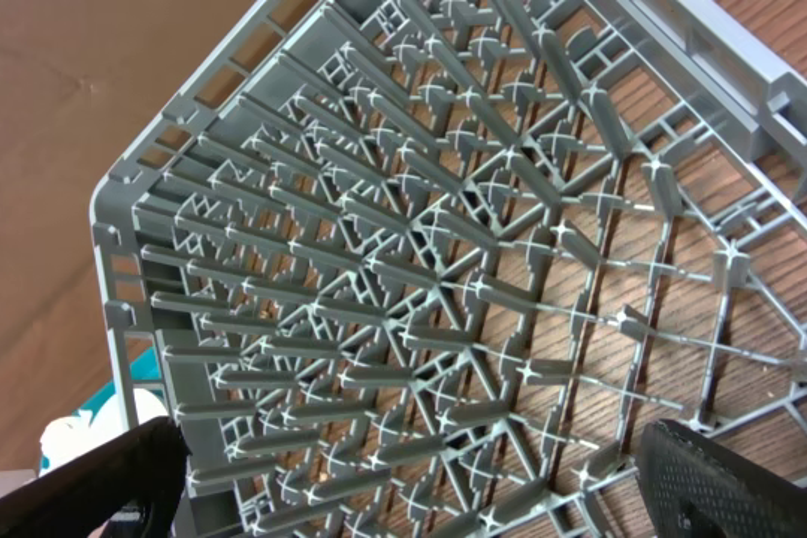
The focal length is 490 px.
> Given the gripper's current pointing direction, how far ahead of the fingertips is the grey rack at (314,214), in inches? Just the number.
13.3
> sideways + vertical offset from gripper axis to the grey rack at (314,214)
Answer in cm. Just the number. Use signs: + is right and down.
(-8.8, 6.5)
